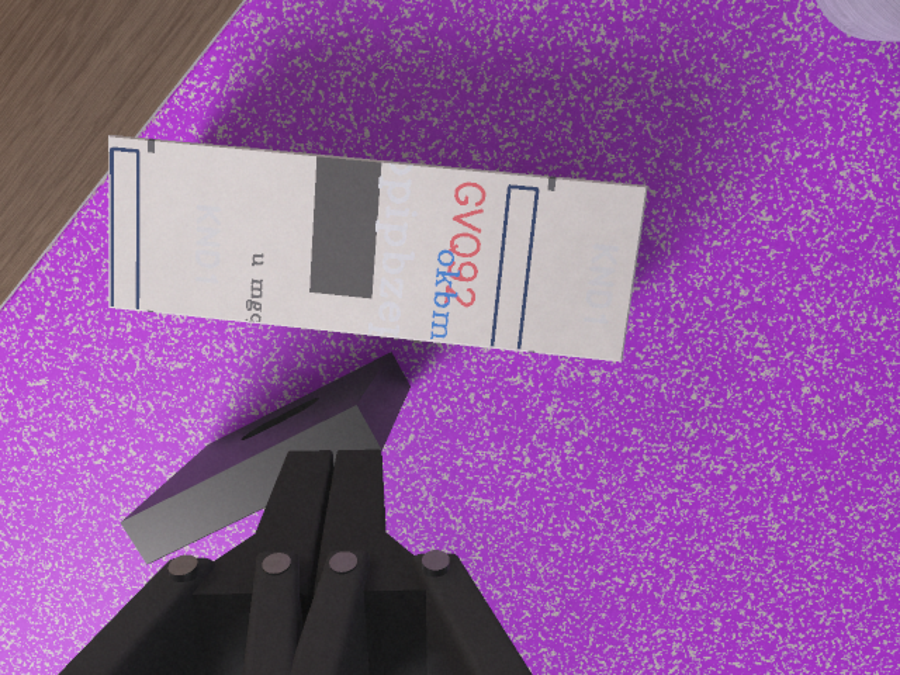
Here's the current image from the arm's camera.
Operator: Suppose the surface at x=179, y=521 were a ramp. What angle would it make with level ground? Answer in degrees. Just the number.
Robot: 0
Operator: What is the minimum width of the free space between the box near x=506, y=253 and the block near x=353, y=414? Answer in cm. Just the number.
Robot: 2.5
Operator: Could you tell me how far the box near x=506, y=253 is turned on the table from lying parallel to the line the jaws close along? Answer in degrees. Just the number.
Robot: 6
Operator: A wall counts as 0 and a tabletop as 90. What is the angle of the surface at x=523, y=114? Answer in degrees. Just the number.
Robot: 90
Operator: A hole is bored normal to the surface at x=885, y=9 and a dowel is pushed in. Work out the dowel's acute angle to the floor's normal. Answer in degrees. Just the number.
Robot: 82
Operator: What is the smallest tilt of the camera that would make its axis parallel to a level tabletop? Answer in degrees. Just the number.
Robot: 78
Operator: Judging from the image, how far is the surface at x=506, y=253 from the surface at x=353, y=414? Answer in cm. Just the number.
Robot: 8.4
